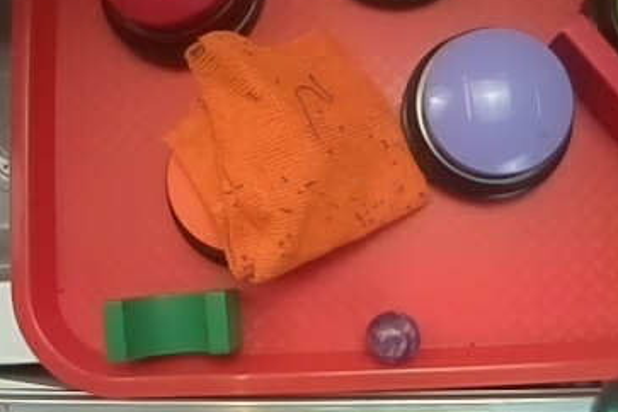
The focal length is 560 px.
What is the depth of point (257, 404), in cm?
28.5
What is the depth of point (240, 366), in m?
0.284
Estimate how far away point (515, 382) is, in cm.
27.8
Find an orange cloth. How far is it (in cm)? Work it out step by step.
Position in the image: (297, 152)
Endpoints: (235, 34), (338, 245)
Apparent size = √((338 - 235)² + (245 - 34)²) = 235 px
Physical size ≈ 10.2 cm
Distance = focal length · physical size / apparent size = 560 · 10.2 / 235 = 24.3 cm
